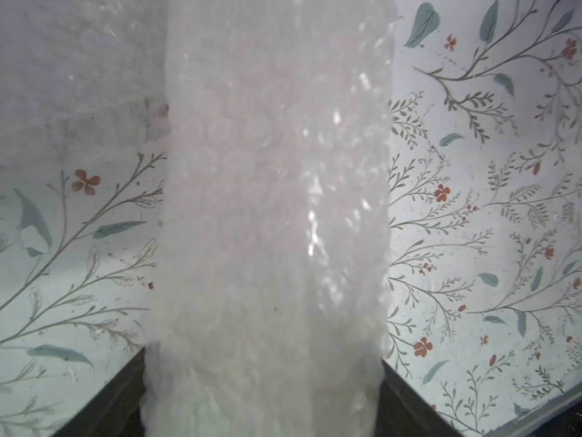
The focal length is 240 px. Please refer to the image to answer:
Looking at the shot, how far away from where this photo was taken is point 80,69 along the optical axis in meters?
0.11

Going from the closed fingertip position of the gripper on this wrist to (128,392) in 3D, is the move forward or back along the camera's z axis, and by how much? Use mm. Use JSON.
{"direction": "back", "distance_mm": 29}

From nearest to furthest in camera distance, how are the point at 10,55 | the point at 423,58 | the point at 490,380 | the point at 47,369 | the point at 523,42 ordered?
1. the point at 10,55
2. the point at 47,369
3. the point at 423,58
4. the point at 523,42
5. the point at 490,380

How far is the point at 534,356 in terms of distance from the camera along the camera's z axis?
0.843 feet

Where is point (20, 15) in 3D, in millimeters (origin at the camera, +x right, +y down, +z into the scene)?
(-132, -93, 104)

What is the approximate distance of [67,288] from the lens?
127 millimetres

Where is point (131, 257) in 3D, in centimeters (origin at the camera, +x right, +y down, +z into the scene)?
(-9.5, 2.1, 13.5)

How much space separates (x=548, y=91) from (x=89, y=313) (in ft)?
1.18

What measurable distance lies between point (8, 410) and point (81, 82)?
181 millimetres

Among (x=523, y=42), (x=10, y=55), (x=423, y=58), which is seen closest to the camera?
(x=10, y=55)

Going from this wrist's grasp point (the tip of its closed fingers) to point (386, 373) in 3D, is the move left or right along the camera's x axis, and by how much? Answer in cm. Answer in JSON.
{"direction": "right", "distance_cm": 3.9}

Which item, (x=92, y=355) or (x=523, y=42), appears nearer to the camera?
(x=92, y=355)

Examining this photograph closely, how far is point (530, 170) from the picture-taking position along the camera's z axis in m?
0.22

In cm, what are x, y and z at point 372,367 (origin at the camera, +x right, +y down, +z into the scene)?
(2.6, 4.5, 8.3)

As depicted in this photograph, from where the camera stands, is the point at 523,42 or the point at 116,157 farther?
the point at 523,42

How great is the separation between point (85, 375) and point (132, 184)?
0.371 ft

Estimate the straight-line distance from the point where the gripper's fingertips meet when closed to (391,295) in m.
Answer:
0.13

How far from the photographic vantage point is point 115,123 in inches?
4.83

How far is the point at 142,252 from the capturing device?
136 millimetres

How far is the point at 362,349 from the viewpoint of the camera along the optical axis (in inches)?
3.53

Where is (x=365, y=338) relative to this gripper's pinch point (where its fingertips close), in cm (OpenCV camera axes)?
(6.0, 2.7, 7.9)

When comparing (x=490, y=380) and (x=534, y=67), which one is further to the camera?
(x=490, y=380)

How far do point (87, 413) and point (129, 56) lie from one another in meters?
0.15

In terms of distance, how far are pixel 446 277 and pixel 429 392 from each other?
0.10 meters

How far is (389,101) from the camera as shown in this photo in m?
0.17

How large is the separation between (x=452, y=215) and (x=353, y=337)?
160mm

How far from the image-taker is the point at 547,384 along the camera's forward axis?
0.886 ft
